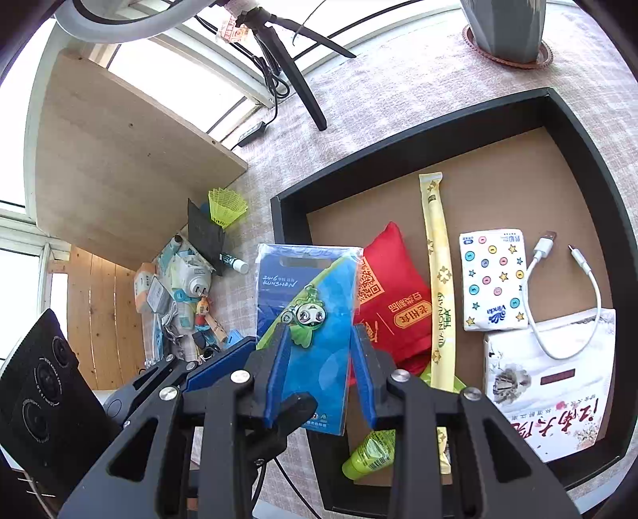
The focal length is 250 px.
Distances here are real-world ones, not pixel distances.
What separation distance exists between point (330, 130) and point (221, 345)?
34.4cm

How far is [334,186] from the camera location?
0.770ft

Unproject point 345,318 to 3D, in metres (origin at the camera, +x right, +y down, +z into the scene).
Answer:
(0.013, 0.026, 0.121)

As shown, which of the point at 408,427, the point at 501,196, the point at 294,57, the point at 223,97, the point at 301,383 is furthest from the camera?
the point at 223,97

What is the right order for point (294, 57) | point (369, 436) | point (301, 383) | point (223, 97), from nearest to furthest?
1. point (301, 383)
2. point (369, 436)
3. point (294, 57)
4. point (223, 97)

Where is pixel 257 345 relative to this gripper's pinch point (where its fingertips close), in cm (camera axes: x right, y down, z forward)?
(-3.7, 0.9, 0.6)

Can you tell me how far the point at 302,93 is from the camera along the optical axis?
9.71 inches

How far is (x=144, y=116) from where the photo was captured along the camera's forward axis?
229mm

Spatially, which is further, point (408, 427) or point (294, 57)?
point (294, 57)

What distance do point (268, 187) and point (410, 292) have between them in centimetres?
24.5

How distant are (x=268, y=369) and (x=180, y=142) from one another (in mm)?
353

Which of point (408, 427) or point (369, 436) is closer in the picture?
point (408, 427)

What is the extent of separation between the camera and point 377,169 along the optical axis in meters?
0.213

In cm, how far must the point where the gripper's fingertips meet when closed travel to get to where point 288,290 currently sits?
3.0

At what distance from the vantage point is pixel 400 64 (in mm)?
232

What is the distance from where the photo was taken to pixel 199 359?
0.359 meters

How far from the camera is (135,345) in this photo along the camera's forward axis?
55.3cm

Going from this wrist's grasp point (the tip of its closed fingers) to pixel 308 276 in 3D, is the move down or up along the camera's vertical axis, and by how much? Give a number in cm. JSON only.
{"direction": "up", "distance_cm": 3.1}

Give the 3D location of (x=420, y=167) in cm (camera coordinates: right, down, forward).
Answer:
(9.7, -9.5, 20.7)

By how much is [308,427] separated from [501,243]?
179mm

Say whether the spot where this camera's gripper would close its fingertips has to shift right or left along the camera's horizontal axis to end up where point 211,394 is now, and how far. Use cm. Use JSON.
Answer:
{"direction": "left", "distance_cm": 3.6}

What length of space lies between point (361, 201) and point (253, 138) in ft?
0.806

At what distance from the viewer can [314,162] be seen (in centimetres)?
28.7

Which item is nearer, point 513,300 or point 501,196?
point 513,300

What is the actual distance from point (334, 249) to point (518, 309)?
13.8 centimetres

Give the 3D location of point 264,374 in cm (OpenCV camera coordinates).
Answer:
(-1.9, 3.8, 7.9)

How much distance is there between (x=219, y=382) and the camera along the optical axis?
0.236ft
